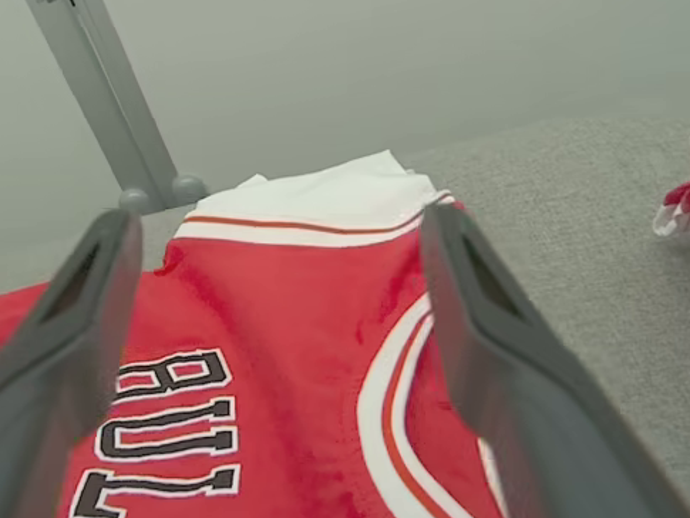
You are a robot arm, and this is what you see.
I want the one farther from the camera, the point at [675, 143] or the point at [538, 114].
point at [538, 114]
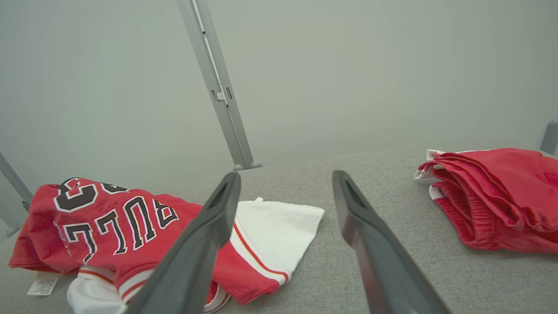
I want the one farther from the camera, the point at [256, 191] or the point at [90, 240].
point at [256, 191]
